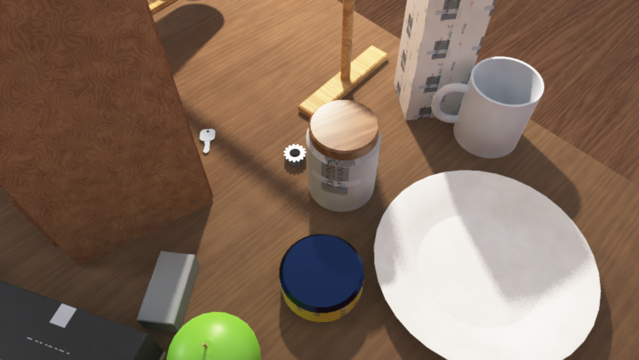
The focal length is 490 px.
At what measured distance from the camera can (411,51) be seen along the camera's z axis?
0.575 meters

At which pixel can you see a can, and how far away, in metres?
[321, 277], 0.476 metres

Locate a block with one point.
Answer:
[168, 291]

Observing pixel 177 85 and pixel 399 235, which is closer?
pixel 399 235

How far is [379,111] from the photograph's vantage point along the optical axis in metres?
0.651

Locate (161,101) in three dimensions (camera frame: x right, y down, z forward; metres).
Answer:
(-0.137, -0.069, 0.423)

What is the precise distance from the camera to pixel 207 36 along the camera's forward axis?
2.436 feet

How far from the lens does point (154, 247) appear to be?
536mm

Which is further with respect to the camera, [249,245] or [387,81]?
[387,81]

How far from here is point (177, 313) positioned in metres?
0.468

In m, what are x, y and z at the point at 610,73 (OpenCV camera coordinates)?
(1.071, -0.393, 1.792)

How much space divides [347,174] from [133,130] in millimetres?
208

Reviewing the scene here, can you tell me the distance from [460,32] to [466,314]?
0.299 m

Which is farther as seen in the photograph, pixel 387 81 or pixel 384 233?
pixel 387 81

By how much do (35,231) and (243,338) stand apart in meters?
0.298

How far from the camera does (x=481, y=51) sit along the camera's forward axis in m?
1.865

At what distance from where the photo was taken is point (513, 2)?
2.042 m

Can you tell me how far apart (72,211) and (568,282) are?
49.3 cm

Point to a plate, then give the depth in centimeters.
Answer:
[486,269], 51.3 centimeters

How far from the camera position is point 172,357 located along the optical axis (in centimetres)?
40.5

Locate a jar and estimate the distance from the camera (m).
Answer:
[342,154], 0.473 m
